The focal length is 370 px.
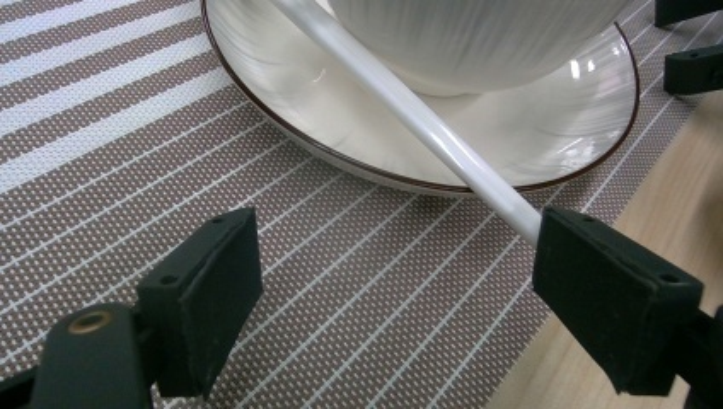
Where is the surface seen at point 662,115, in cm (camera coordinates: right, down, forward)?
(16.1, -4.8, 19.6)

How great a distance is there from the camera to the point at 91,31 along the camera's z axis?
0.521ft

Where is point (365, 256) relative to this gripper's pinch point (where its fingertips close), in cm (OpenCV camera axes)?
(-0.8, 1.1, 1.6)

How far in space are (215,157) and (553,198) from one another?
13.8 cm

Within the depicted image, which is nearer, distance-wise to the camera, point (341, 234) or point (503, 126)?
point (341, 234)

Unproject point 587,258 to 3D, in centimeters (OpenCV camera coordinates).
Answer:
(4.8, 1.1, 7.8)

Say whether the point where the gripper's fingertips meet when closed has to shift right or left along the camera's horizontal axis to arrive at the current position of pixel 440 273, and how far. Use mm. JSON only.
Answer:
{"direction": "right", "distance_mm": 18}

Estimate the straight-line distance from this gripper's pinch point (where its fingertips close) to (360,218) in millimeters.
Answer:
25

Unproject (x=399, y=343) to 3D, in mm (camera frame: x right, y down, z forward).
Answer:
(12, 44, 117)

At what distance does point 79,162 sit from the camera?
12.9 centimetres

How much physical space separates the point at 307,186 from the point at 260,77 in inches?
1.78

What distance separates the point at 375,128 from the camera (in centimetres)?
15.0

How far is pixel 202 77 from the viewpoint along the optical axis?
0.156m

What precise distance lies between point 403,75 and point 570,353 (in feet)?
0.371

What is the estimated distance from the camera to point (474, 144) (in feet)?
0.501

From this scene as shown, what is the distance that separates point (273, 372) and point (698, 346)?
0.097 m

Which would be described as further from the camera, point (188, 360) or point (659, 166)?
point (659, 166)

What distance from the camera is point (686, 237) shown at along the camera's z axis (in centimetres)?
15.8

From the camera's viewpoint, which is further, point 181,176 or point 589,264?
point 181,176

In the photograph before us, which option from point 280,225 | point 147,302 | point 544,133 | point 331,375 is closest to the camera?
point 147,302

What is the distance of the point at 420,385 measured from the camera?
11.2cm

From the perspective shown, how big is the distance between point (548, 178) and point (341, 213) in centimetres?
7.1

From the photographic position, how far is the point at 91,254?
0.115 m

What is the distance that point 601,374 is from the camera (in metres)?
0.123

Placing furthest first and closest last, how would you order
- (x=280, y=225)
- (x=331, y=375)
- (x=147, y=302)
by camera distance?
(x=280, y=225)
(x=331, y=375)
(x=147, y=302)

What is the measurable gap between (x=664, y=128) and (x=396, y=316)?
17.9 cm

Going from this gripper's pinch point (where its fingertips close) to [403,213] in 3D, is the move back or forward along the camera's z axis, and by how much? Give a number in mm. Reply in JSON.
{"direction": "forward", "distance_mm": 26}
